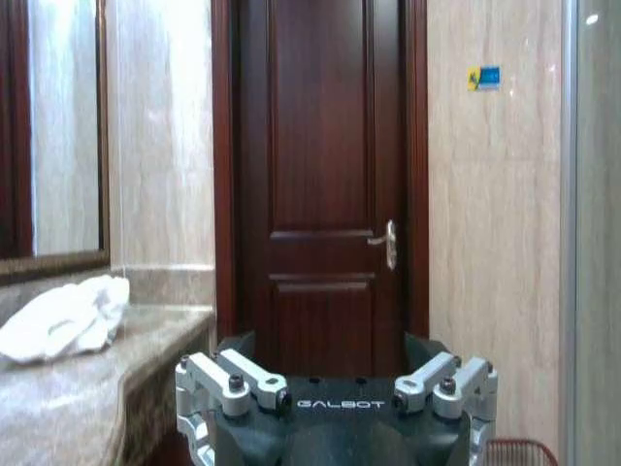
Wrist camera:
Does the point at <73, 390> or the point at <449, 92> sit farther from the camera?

The point at <449, 92>

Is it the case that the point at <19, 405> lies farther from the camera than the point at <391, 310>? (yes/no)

No

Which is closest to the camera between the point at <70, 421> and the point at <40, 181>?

The point at <70, 421>

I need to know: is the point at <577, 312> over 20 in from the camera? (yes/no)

Yes

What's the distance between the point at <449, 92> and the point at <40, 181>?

63.8 in

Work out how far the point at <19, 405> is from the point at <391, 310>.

44.8 in

